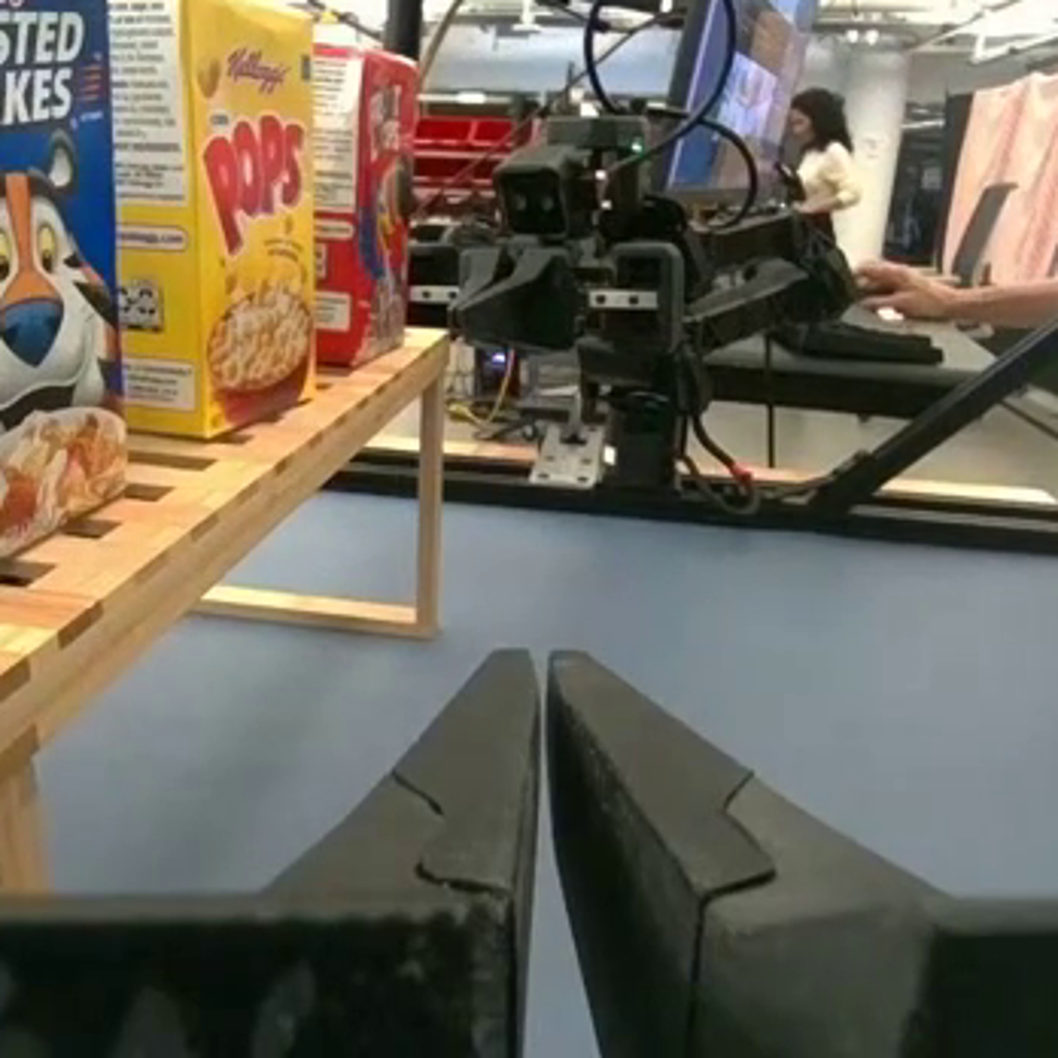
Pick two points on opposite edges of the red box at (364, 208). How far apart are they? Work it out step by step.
Physical span ≈ 11.3 cm
Edges: (364, 53), (364, 360)
Span in the image = 360 − 53 = 307 px
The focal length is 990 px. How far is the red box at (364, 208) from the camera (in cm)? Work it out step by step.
Distance = focal length × physical span ÷ span in the image = 990 × 11.3 ÷ 307 = 36.4 cm
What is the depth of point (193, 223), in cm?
26.1
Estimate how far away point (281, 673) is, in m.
0.503
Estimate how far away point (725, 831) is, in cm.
6.5
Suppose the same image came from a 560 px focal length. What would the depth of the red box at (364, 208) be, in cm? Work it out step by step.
Distance = focal length × physical span ÷ span in the image = 560 × 11.3 ÷ 307 = 20.6 cm
